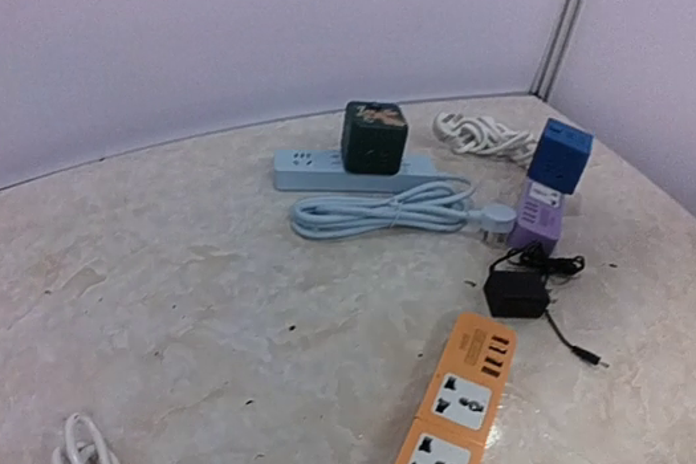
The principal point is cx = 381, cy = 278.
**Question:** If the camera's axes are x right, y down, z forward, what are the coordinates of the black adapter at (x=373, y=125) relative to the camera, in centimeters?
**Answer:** (-0.8, -14.5, 43.1)

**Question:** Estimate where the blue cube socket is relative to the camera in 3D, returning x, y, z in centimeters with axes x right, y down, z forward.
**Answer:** (20.0, -14.2, 47.4)

